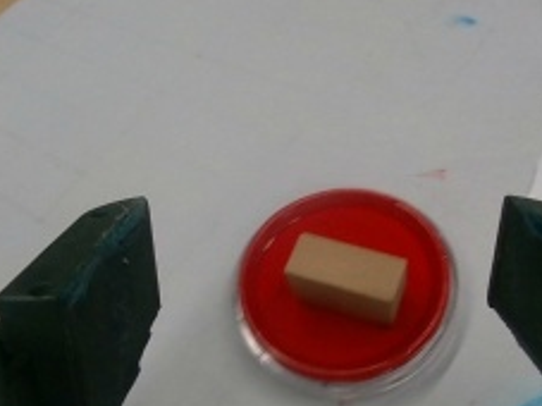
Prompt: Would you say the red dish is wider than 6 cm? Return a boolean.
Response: True

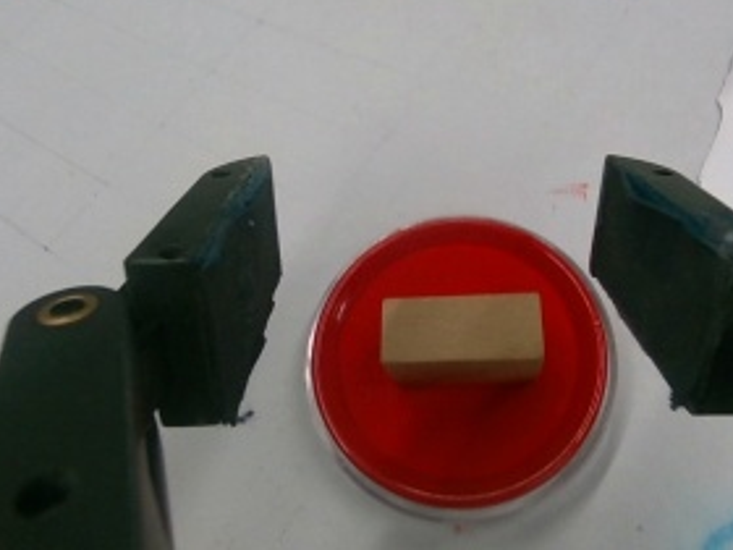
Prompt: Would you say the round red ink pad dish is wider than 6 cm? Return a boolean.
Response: True

